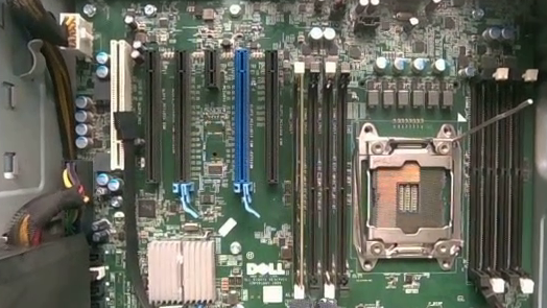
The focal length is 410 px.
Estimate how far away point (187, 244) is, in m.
0.280
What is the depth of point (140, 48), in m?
0.277
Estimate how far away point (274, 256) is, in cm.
29.1
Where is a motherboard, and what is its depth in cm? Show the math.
Pixel: (311, 168)
Endpoints: (96, 190), (531, 173)
Size in pixels = sqrt((531 - 96)^2 + (190 - 173)^2) = 435 px
Actual size ≈ 30.6 cm
Depth = focal length * actual size / size in pixels = 410 * 30.6 / 435 = 28.8 cm
